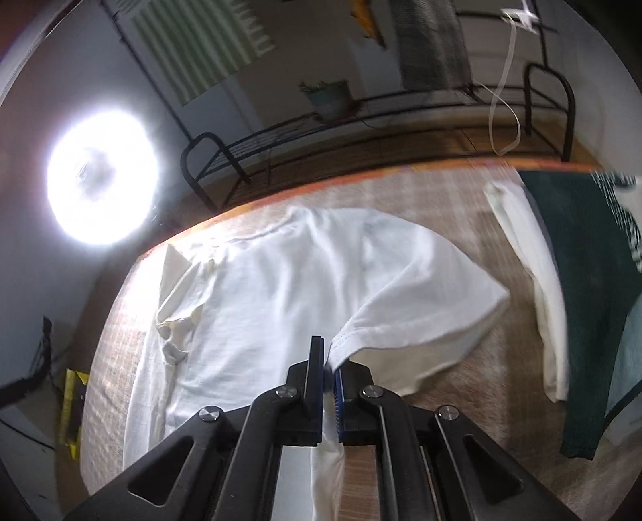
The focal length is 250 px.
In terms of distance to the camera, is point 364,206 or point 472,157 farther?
point 472,157

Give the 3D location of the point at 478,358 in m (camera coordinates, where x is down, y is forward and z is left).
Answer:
(0.053, 0.135, -0.102)

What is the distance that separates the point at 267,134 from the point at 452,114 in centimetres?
88.5

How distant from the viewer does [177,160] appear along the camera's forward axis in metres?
1.273

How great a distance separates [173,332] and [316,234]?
0.617ft

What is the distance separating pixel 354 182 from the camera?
0.285 metres

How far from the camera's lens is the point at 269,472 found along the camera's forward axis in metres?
0.046

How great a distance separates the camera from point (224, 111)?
1.004 meters

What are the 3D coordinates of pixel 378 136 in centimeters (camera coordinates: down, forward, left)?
(-61.3, 92.4, -23.5)

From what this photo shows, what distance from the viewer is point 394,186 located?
25.6cm

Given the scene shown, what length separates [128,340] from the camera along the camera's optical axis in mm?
311

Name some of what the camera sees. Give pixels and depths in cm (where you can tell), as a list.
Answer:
- dark green garment (590,280)
- black metal rack (361,116): 62.9 cm
- collar (266,232): 28.2 cm
- bright lamp (100,176)

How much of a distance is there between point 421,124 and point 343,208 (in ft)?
3.162

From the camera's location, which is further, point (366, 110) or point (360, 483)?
point (366, 110)

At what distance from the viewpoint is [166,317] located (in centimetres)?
26.4

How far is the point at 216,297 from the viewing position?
24.6 centimetres

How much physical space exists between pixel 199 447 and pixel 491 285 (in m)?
0.183

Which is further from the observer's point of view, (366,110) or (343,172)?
(343,172)
